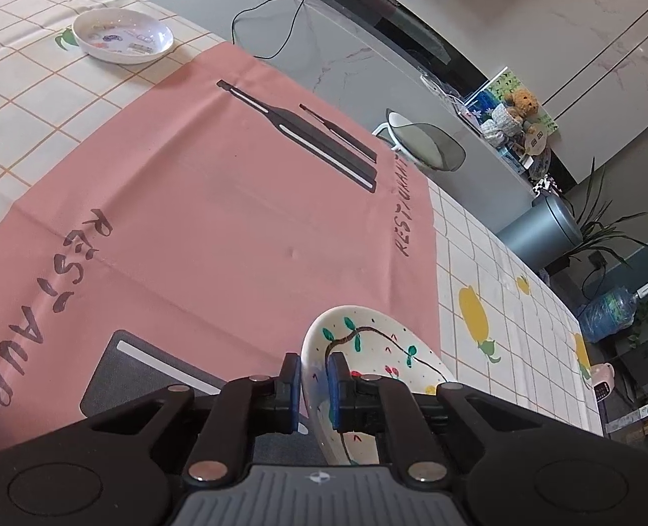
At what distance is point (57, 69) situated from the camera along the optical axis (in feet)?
0.648

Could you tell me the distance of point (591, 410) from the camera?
43.1cm

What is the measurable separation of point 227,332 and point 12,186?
143 millimetres

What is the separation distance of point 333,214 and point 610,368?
166.3 centimetres

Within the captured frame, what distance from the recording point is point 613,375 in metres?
1.229

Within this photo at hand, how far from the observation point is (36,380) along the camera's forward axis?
0.370 feet

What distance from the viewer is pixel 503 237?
1.487m

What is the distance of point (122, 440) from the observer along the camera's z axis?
0.205 ft

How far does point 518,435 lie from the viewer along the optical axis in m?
0.066

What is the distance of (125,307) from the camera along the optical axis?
15.5 cm

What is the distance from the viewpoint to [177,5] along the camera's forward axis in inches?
42.56

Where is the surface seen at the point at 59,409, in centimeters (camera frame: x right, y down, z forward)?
(-10.6, 5.8, 11.3)

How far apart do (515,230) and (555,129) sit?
54.6 centimetres

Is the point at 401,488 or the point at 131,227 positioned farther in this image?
the point at 131,227

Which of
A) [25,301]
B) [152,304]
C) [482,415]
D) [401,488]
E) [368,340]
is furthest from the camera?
[368,340]

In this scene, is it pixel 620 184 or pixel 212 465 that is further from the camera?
pixel 620 184

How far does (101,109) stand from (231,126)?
103 millimetres

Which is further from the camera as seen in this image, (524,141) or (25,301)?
(524,141)

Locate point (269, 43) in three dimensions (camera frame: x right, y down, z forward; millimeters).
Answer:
(-193, -799, 1180)

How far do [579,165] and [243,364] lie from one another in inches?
76.57

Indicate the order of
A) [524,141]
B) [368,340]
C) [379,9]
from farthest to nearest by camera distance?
[524,141] > [379,9] > [368,340]

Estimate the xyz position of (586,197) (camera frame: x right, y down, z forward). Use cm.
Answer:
(133.5, -34.0, 154.0)

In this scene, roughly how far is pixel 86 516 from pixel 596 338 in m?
2.699
